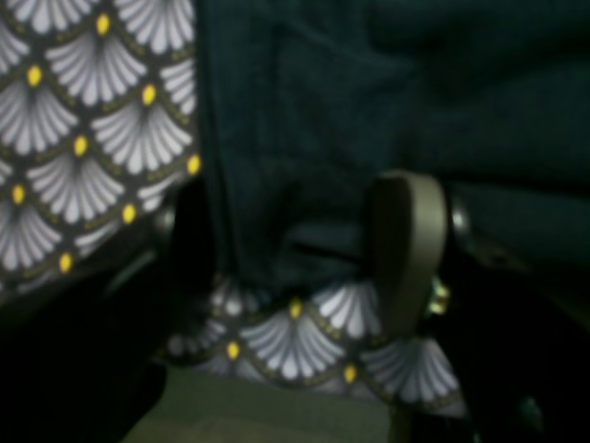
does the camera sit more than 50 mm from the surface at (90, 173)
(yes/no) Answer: yes
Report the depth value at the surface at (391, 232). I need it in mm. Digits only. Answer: 93
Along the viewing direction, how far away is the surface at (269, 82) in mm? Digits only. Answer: 111
